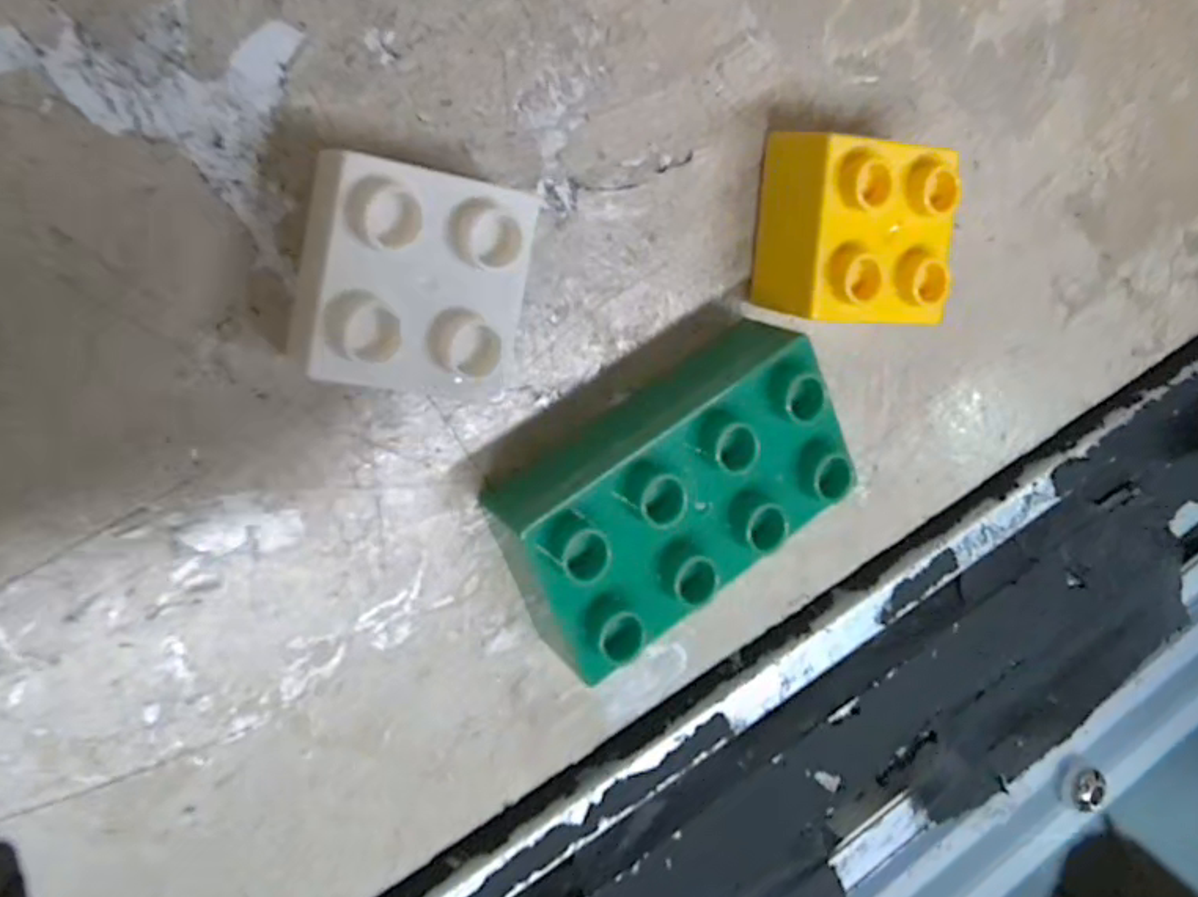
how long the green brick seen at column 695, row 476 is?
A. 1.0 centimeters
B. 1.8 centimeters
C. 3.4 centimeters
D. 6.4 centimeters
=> D
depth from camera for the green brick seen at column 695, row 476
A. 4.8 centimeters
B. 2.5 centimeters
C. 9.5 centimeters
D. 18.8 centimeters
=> D
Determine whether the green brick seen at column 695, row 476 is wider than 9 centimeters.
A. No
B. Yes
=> A
